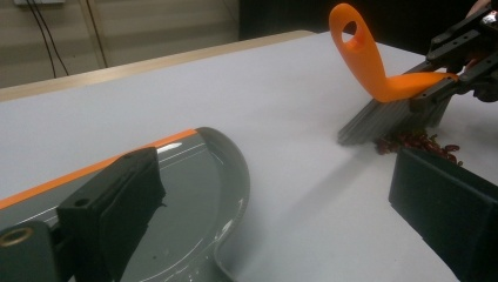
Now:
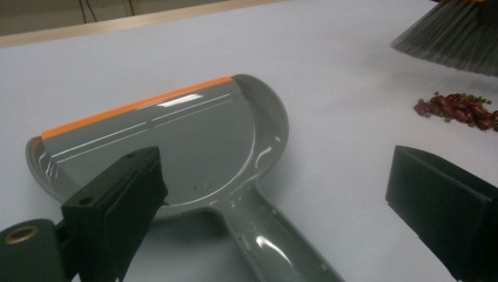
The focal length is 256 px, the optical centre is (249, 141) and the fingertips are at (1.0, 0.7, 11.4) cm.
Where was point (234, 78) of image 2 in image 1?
[197, 130]
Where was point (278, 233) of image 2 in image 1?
out of view
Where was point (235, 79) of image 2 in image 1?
[199, 131]
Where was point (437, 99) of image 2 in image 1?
[394, 135]
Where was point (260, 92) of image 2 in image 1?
[223, 145]
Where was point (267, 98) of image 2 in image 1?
[230, 151]
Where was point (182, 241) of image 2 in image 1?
out of view
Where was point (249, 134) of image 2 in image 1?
[214, 191]
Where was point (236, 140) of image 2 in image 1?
[201, 199]
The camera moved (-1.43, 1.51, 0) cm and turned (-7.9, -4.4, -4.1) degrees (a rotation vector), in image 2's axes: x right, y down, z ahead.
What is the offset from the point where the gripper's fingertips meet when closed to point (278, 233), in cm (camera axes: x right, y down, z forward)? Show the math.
Same point in image 1: out of view, so can't triangulate
Depth ≈ 12.8 cm
Right of the camera = (x - centre x) * depth / focal length = (278 - 249) * 12.8 / 256 = 1.5 cm
Down from the camera = (y - centre y) * depth / focal length = (233 - 141) * 12.8 / 256 = 4.6 cm
From the fingertips = (right, down, depth) - fingertips = (1.5, 4.6, 12.8) - (1.0, 0.7, 11.4) = (0.5, 3.9, 1.4) cm
Between the fingers? no
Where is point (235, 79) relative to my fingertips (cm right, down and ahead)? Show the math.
Same point in image 1: (199, 131)
Lens distortion: small
Corrected for the turn = (199, 131) rotated by (7.9, 4.4, 4.1) degrees = (221, 93)
Parallax in x = 221 - 235 = -14 px
Pixels from centre = 221 - 249 = -28 px
Depth = (focal length * move right - pixels from centre * move ahead) / parallax = (256 * (-1.43) - (-28) * 0) / (-14) = (-366.08 - 0) / (-14) = -366.08 / (-14) = 26.1 cm
Right of the camera = (x - centre x) * depth / focal length = (235 - 249) * 26.1 / 256 = -1.4 cm
Down from the camera = (y - centre y) * depth / focal length = (79 - 141) * 26.1 / 256 = -6.3 cm
From the fingertips = (right, down, depth) - fingertips = (-1.4, -6.3, 26.1) - (1.0, 0.7, 11.4) = (-2.4, -7.0, 14.7) cm
Between the fingers? no
